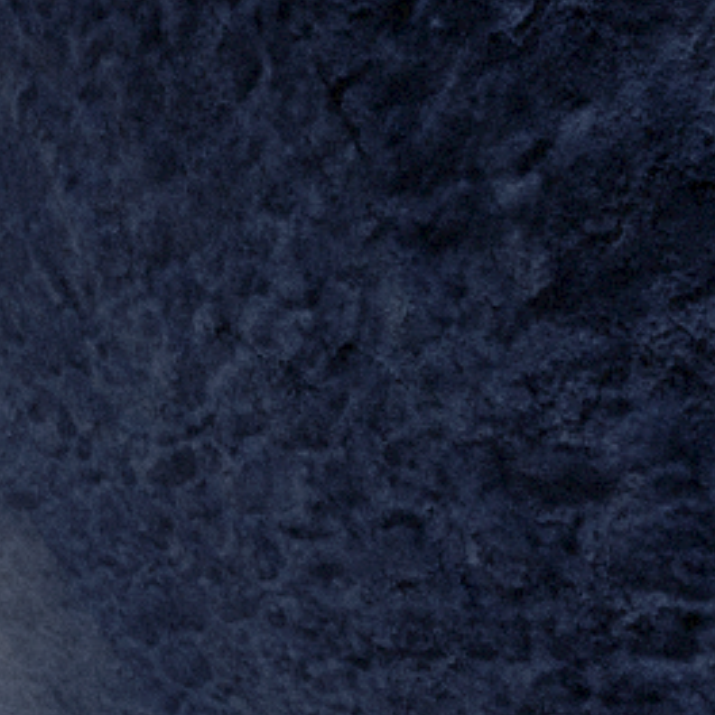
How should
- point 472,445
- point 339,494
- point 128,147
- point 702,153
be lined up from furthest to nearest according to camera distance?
point 128,147 > point 339,494 > point 472,445 > point 702,153

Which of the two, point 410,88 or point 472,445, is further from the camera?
point 472,445

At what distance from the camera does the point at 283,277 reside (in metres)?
2.62

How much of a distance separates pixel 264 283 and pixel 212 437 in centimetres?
79

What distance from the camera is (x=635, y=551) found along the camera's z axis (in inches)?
78.3

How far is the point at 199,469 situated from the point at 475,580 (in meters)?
1.39

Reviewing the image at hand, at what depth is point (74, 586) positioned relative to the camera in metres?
4.80

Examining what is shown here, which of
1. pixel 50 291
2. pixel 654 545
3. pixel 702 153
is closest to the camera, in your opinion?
pixel 702 153

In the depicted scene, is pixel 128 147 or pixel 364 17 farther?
pixel 128 147

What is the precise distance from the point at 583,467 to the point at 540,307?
0.38 meters

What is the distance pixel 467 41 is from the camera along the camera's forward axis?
1938mm

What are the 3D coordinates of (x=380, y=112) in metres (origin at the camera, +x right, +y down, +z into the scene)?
(0.05, -0.54, 2.16)

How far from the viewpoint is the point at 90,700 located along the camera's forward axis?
521 centimetres

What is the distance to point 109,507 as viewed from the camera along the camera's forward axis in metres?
4.20

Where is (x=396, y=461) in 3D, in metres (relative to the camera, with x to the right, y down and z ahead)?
(0.11, 0.32, 2.51)

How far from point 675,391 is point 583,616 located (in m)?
0.69

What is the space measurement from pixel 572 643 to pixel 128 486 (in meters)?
2.40

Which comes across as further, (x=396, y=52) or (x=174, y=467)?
(x=174, y=467)

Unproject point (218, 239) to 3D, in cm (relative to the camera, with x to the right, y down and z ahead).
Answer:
(-44, -34, 280)

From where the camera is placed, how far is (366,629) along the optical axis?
290cm

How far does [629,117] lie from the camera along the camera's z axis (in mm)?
1729

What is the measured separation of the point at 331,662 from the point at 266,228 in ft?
5.31

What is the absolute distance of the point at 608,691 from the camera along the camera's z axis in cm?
218
